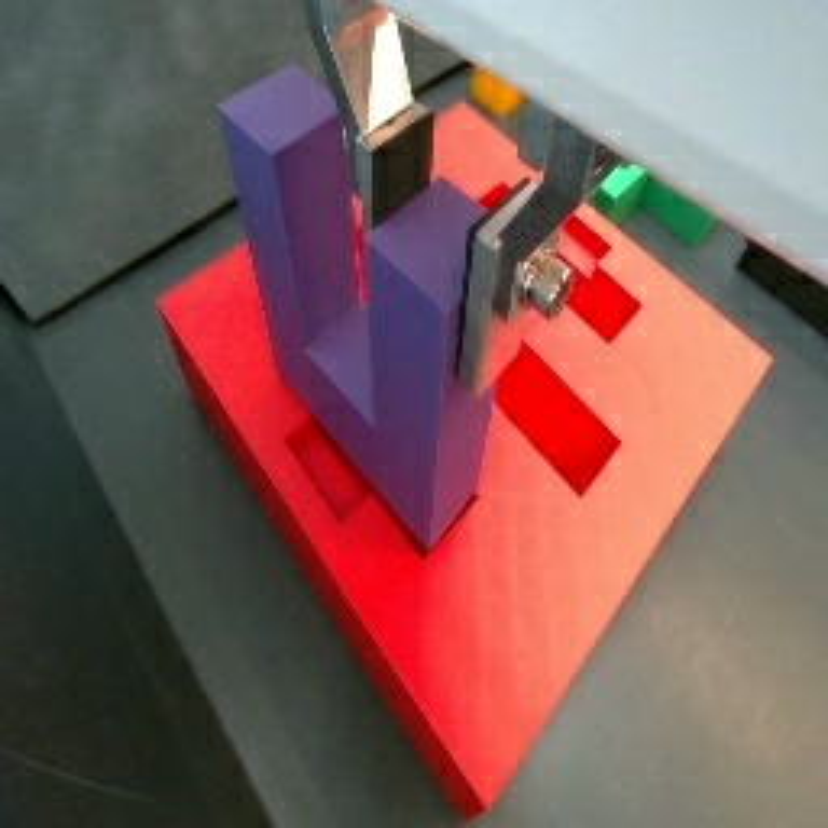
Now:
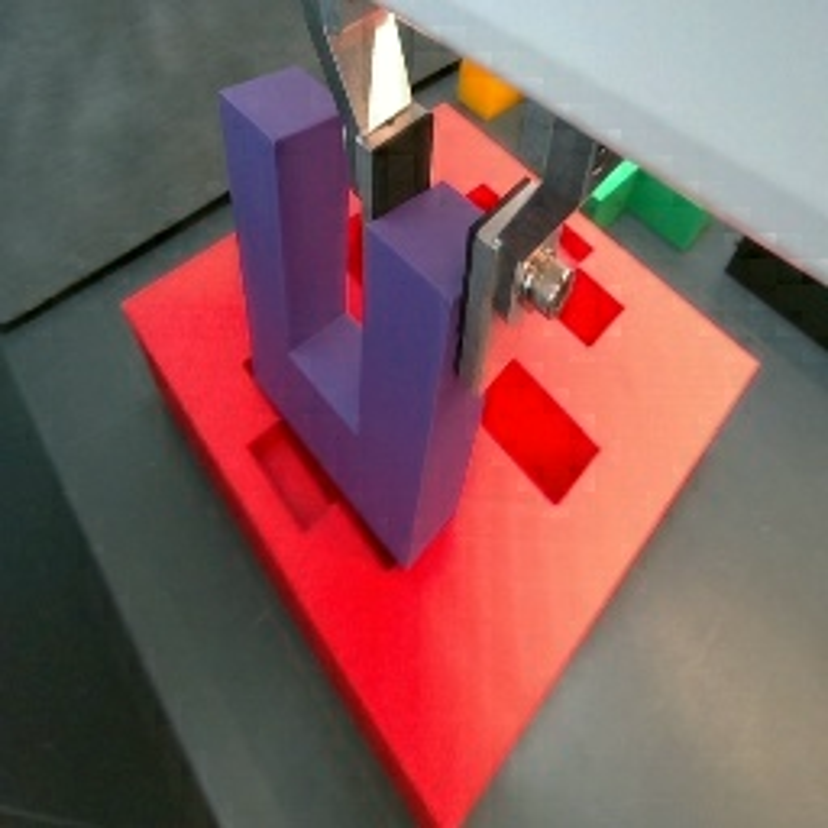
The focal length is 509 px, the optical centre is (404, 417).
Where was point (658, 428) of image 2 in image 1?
[676, 422]
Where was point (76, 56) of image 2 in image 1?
[102, 57]
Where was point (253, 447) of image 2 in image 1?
[289, 442]
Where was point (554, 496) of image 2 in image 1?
[578, 489]
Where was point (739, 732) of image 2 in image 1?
[753, 714]
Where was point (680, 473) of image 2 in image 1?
[699, 466]
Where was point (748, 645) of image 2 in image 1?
[762, 631]
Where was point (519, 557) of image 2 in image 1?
[546, 547]
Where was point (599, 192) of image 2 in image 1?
[612, 190]
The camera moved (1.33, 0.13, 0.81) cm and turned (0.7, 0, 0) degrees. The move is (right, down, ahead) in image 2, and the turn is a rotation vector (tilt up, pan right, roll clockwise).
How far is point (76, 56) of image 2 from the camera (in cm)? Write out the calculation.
Match in image 1: (102, 57)
Lens distortion: small, but non-square pixels can throw off triangulation
Depth by eye ≈ 31.2 cm
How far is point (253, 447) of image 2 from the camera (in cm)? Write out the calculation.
Match in image 1: (289, 442)
Lens distortion: small
With the camera's turn undone = (289, 442) rotated by (-0.7, 0, 0) degrees = (289, 448)
Parallax in x = 289 - 253 = 36 px
Pixels from centre = 289 - 404 = -115 px
Depth = (focal length * move right - pixels from centre * move ahead) / parallax = (509 * 1.33 - (-115) * 0.81) / 36 = (676.97 - (-93.15)) / 36 = 770.12 / 36 = 21.4 cm
